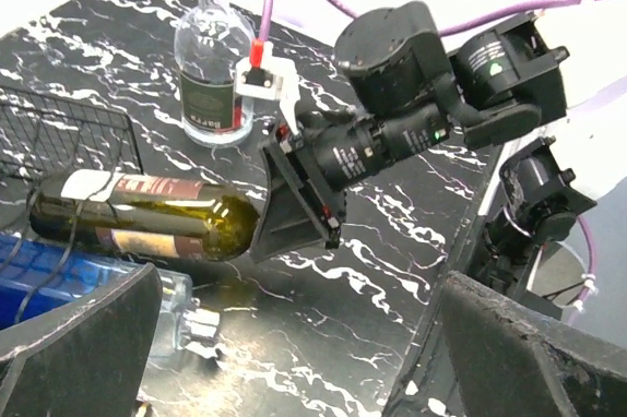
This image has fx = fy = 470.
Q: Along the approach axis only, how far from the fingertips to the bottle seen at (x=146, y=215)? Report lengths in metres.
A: 0.191 m.
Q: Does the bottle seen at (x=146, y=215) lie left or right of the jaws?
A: Left.
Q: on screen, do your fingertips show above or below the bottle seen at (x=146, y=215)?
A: Below.
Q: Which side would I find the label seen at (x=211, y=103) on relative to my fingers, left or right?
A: Left.
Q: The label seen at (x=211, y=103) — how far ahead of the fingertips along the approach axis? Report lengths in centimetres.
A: 37.6 cm.
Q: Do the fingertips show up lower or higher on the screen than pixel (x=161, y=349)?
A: Higher.
